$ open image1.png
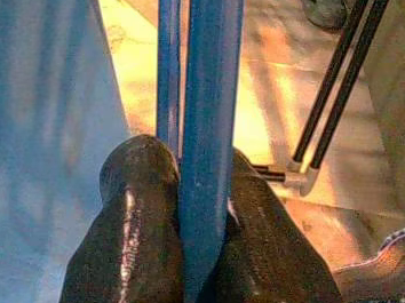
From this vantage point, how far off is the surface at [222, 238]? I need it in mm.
66mm

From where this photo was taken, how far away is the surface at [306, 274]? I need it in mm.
63mm

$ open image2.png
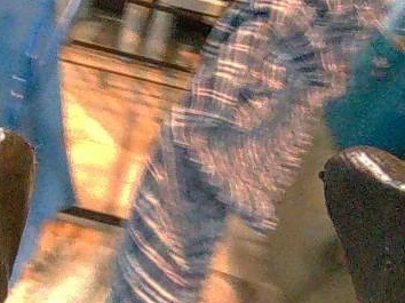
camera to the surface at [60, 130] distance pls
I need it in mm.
607mm

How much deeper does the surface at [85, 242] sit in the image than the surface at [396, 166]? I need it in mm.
854mm

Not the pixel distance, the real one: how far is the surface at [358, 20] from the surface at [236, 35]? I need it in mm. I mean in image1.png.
671mm

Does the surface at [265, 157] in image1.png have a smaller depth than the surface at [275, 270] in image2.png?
Yes

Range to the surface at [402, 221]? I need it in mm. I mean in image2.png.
80mm

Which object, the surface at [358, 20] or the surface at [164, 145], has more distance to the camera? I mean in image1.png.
The surface at [358, 20]

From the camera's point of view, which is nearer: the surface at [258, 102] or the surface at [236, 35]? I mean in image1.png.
The surface at [236, 35]

